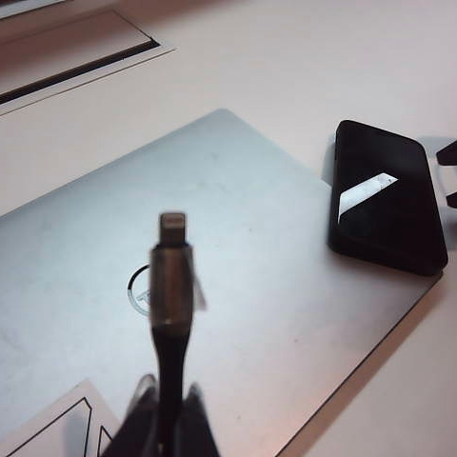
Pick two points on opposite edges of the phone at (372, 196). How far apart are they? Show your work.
True size: about 8.5 cm
Edges: (331, 193), (436, 202)
Apparent size = sqrt((436 - 331)^2 + (202 - 193)^2) = 105 px
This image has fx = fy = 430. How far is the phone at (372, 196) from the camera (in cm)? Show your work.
Distance = focal length * true size / apparent size = 430 * 8.5 / 105 = 34.8 cm
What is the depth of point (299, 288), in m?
0.284
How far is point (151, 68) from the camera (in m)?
0.458
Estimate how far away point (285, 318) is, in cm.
27.0
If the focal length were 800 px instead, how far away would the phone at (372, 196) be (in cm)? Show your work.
Distance = focal length * true size / apparent size = 800 * 8.5 / 105 = 64.8 cm
